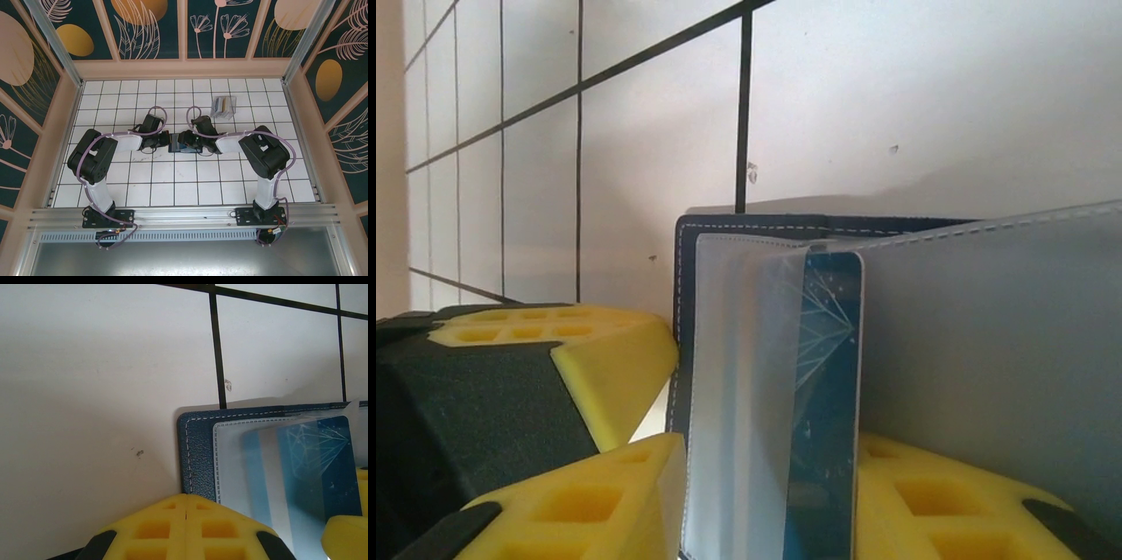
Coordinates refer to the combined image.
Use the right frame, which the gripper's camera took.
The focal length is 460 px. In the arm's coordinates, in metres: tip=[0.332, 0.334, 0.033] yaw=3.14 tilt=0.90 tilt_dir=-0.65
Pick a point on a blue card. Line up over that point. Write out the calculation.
Blue card: at (825, 384)
Spot straight below the gripper: (765, 452)
Error right in the image ~ 0.018 m
Error up in the image ~ 0.016 m
Image right, in the arm's axes = (cos(yaw), sin(yaw)) = (cos(3.14), sin(3.14)) = (-1.000, 0.002)
Image up, in the arm's axes = (-sin(yaw), cos(yaw)) = (-0.002, -1.000)
Move = error right * image right + error up * image up = 0.018 * (-1.000, 0.002) + 0.016 * (-0.002, -1.000) = (-0.018, -0.016) m
Target = tip + move = (0.332, 0.334) + (-0.018, -0.016) = (0.314, 0.318) m
Length of the move = sqrt((-0.018)**2 + (-0.016)**2) = 0.024 m
Lined up before moving (within 0.02 m)? 0.024 >= 0.02, so no
